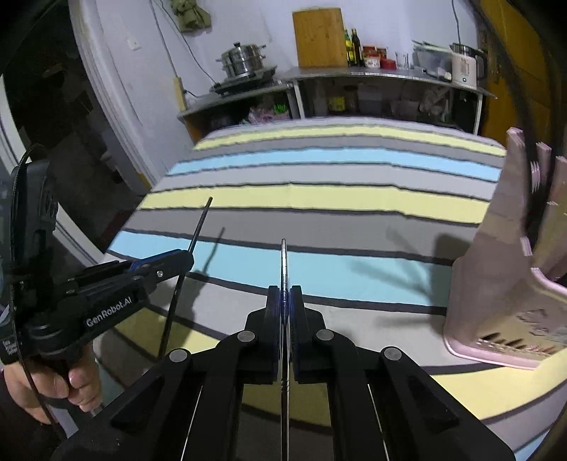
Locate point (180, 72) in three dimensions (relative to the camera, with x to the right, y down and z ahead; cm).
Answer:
(-65.0, -106.5, 98.7)

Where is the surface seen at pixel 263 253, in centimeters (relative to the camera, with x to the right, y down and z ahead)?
(-1.8, 1.6, 22.2)

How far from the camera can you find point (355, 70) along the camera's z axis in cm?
84.1

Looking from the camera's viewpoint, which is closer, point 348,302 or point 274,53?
point 348,302

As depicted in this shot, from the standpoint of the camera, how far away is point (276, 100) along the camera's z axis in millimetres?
1008

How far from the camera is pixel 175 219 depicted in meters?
0.300

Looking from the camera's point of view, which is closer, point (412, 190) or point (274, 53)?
point (412, 190)

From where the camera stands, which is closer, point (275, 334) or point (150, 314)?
point (275, 334)

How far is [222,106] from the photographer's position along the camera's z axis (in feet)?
3.897

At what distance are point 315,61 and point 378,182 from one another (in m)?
1.299

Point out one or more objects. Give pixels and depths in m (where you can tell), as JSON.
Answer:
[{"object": "pink utensil holder", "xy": [510, 284]}, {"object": "silver chopstick", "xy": [284, 266], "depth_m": 0.140}]

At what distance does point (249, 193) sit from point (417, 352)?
27.0 centimetres

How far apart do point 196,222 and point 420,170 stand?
322mm

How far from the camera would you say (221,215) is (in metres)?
0.279

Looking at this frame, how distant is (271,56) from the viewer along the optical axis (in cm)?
109.7

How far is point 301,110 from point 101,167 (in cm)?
275.3

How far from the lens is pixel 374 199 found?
235mm

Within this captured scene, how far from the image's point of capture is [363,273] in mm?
181
